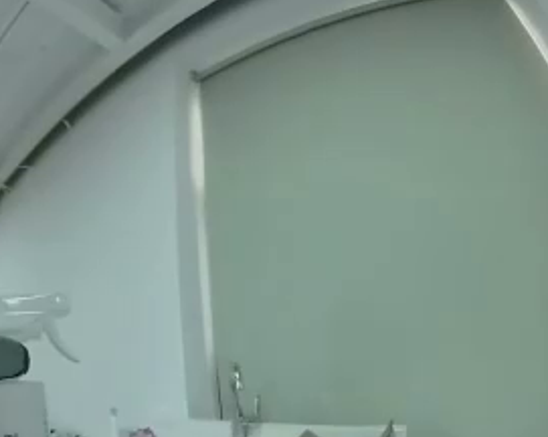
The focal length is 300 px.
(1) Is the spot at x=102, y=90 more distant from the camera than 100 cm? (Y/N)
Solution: Y
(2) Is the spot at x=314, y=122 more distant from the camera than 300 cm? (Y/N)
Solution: N
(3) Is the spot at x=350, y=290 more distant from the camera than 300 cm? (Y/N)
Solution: N
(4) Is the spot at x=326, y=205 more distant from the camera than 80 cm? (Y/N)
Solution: Y
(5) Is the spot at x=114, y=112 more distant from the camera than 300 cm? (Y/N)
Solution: N
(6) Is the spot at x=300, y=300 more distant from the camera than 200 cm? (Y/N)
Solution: N
